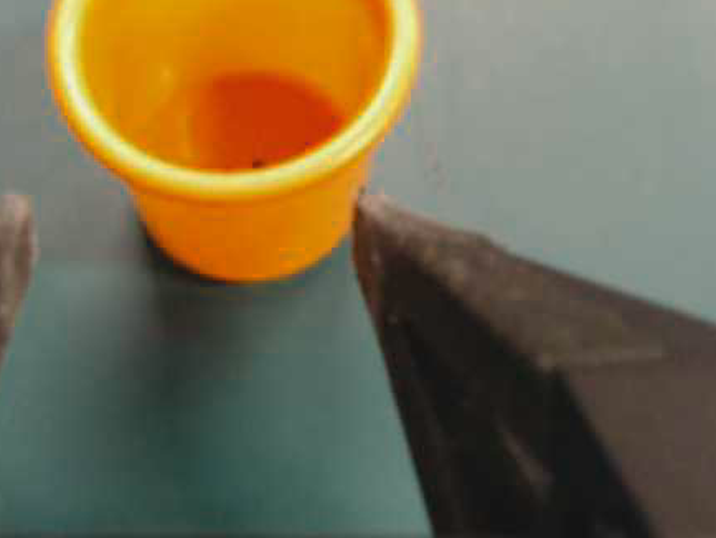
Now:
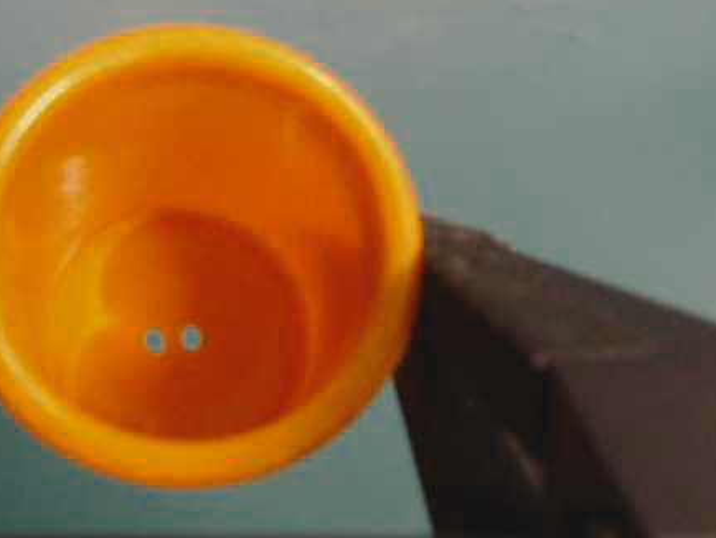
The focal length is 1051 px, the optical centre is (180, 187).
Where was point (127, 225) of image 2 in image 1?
moved
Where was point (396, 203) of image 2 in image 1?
moved
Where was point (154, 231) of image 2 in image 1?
moved
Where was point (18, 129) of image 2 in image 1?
moved
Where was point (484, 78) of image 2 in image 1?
out of view
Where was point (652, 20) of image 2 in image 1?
out of view
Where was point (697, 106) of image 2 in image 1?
out of view
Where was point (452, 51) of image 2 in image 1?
out of view
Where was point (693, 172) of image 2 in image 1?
out of view
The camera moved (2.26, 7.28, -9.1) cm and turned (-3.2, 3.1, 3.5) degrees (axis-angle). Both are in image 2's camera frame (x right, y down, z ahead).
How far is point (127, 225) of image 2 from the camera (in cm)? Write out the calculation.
Match in image 1: it moved, so can't triangulate
Estimated depth ≈ 15.8 cm
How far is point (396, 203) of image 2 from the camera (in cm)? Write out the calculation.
Match in image 1: it moved, so can't triangulate
Estimated depth ≈ 12.9 cm
